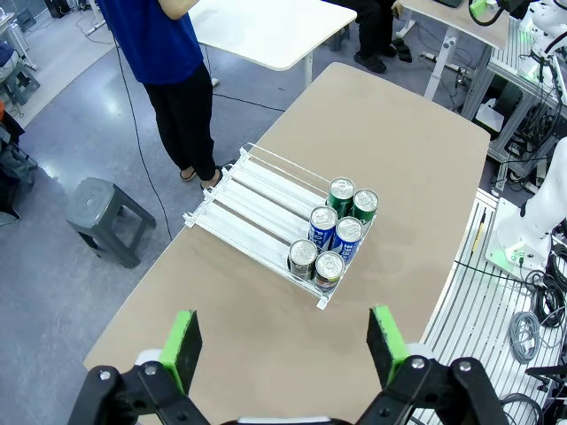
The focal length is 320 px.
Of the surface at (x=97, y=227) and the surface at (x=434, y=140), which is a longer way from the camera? the surface at (x=97, y=227)
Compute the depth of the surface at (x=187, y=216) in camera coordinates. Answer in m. 0.73 meters
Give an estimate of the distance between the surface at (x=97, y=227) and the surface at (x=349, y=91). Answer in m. 1.21 meters
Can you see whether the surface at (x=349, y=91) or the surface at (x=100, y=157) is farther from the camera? the surface at (x=100, y=157)
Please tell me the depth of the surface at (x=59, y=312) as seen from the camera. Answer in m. 1.47 meters
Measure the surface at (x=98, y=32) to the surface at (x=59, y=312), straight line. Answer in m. 3.35 meters
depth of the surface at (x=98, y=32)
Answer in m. 2.99 meters
